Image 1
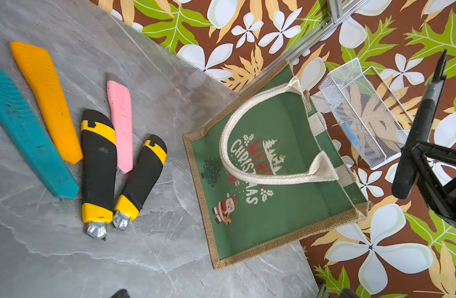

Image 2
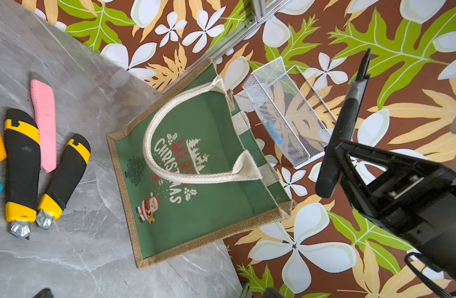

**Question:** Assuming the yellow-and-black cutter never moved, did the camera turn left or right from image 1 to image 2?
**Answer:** right

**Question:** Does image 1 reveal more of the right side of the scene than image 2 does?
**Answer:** no

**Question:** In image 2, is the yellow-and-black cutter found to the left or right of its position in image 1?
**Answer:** left

